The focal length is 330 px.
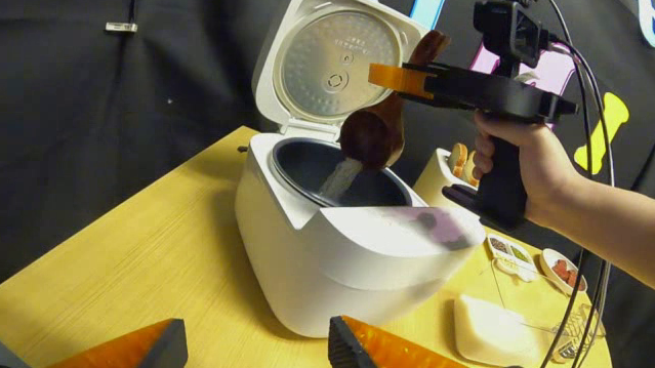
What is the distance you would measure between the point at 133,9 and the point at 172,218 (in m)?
0.68

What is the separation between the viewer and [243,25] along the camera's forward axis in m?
0.73

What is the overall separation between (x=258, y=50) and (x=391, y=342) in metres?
0.81

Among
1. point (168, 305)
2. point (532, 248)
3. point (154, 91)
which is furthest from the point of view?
point (532, 248)

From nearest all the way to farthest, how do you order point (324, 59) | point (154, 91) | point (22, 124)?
point (324, 59)
point (22, 124)
point (154, 91)

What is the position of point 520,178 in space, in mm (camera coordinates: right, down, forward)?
(159, -4, 234)

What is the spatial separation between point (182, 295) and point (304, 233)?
0.18 metres

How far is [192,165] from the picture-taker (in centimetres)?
59.0

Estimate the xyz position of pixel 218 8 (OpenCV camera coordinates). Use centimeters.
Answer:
(-26.0, -52.6, 71.1)

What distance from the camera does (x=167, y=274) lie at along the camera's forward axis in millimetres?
347

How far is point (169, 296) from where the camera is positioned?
320 millimetres

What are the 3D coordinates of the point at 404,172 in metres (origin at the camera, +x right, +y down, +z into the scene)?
(0.220, -0.035, 0.912)

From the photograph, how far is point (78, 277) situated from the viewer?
27.6cm

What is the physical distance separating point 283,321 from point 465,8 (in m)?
0.89

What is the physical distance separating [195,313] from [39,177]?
0.65 metres

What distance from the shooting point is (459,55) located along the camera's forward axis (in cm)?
76.0

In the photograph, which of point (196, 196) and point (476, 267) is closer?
point (196, 196)

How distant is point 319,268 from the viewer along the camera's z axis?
0.912ft

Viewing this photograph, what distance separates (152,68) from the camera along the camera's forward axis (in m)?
0.75

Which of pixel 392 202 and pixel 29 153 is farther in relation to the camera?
pixel 29 153

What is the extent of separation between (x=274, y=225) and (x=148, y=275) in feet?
0.56

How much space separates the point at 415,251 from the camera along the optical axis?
0.892 ft

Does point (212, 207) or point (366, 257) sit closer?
point (366, 257)
